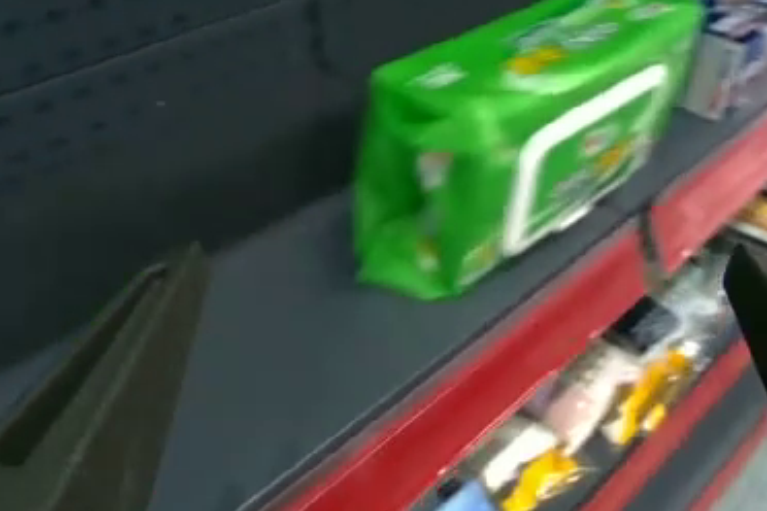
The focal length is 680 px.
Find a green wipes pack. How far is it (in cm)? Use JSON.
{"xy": [524, 126], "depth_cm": 28.3}
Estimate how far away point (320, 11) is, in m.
0.546
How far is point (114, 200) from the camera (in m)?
0.433
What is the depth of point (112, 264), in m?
0.386
